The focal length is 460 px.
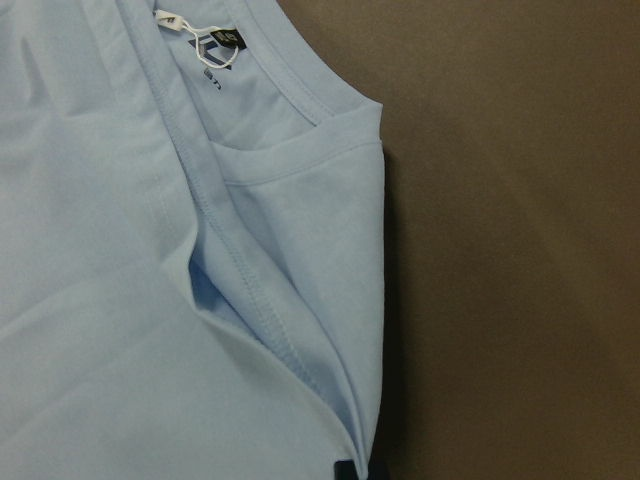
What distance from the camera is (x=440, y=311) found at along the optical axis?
207mm

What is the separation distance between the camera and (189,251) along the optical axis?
23.0 centimetres

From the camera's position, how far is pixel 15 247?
0.906 ft

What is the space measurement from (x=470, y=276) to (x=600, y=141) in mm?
79

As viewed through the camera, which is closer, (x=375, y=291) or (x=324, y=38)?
(x=375, y=291)

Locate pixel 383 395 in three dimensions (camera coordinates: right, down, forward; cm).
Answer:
(2.8, 7.1, 21.0)

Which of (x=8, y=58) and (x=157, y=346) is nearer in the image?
(x=157, y=346)

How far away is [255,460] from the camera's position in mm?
204

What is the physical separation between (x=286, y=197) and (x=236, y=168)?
3.3 cm

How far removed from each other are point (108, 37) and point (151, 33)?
3.0cm

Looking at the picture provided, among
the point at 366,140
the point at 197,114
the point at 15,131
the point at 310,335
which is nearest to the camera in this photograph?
the point at 310,335

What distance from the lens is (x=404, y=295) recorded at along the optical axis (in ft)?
0.695

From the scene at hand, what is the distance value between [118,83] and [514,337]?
25.0 centimetres

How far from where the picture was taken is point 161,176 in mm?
247

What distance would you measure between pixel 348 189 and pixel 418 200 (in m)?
0.033

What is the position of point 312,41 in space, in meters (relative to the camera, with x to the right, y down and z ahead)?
(-0.005, -0.101, 0.237)

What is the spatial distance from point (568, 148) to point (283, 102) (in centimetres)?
13.5

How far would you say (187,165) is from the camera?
0.796 feet

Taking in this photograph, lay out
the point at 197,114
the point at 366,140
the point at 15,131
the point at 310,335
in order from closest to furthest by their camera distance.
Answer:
the point at 310,335, the point at 366,140, the point at 197,114, the point at 15,131

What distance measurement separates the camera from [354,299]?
0.198 m

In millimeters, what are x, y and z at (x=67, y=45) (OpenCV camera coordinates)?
(-154, -117, 280)

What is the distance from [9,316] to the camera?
272 mm

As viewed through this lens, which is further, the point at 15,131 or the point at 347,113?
the point at 15,131
